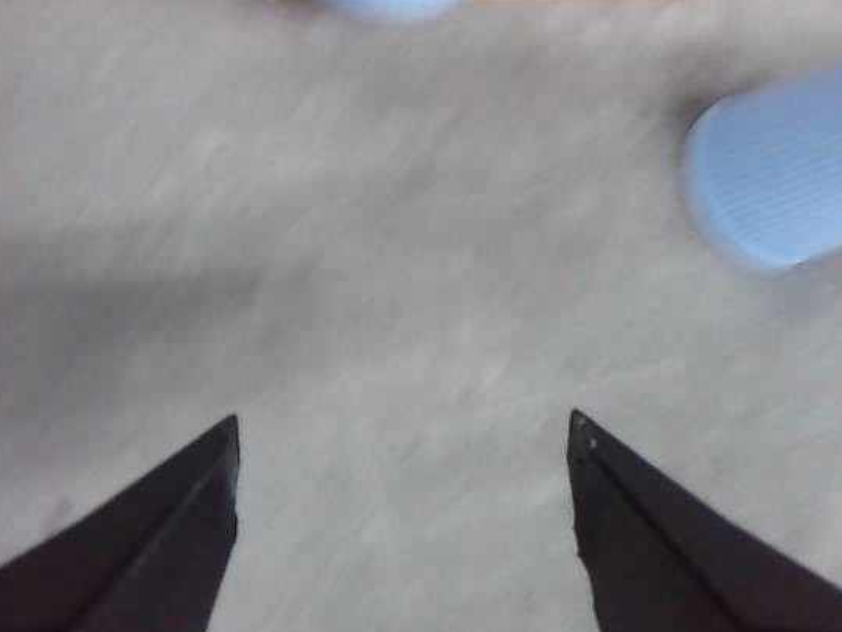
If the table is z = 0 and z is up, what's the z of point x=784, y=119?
0.047 metres
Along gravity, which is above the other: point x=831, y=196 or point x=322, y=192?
Point x=831, y=196
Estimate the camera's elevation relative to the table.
0.237 metres
